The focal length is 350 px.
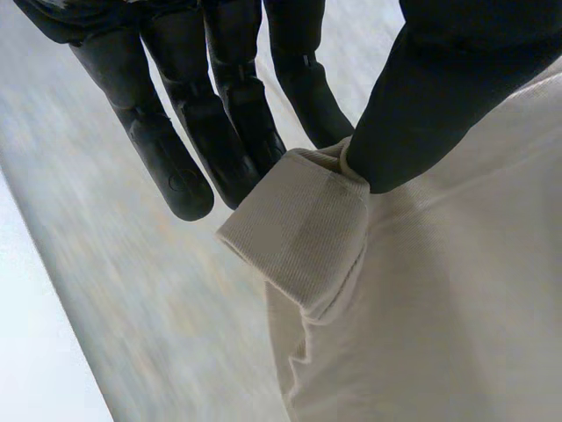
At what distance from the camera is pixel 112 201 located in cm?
63.4

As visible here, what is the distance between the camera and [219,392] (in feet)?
1.89

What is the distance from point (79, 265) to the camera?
24.75 inches

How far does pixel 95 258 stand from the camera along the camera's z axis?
0.63 metres

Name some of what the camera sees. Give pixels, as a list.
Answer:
- thick doubled cuff (299,229)
